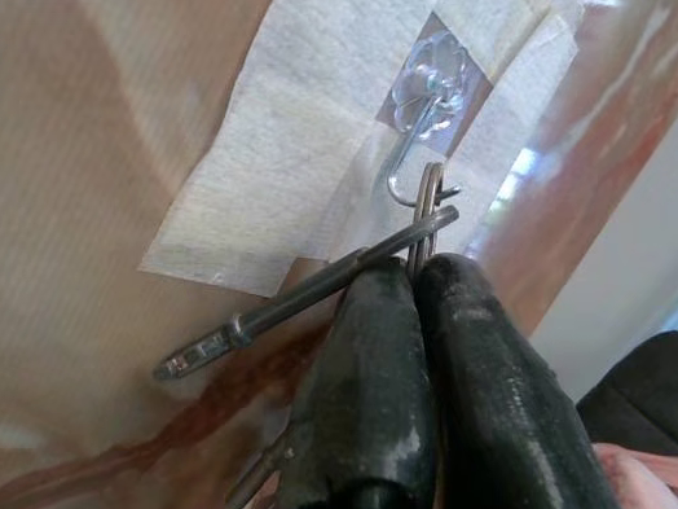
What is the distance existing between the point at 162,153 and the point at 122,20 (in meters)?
0.019

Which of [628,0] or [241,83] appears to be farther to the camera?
[628,0]

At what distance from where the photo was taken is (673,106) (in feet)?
0.680

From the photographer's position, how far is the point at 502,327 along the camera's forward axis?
0.231 feet

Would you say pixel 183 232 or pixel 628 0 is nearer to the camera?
pixel 183 232

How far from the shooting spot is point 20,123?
2.45 inches

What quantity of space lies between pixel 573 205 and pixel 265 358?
14.0cm

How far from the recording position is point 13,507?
0.092 m

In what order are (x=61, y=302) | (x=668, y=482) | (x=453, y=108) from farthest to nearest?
(x=668, y=482), (x=453, y=108), (x=61, y=302)

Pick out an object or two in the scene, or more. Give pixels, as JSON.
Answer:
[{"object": "key ring", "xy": [423, 213]}]

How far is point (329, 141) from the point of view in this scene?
97mm

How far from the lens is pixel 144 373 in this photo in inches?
3.75

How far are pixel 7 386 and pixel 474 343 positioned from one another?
0.069m

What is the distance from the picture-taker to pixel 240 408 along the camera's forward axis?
11.9 cm

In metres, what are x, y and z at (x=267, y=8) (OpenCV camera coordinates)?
(-0.011, -0.036, 0.076)

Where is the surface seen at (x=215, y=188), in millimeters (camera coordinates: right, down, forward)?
(-20, -11, 86)

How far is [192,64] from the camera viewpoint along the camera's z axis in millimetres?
73

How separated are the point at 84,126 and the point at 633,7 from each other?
15.0 cm
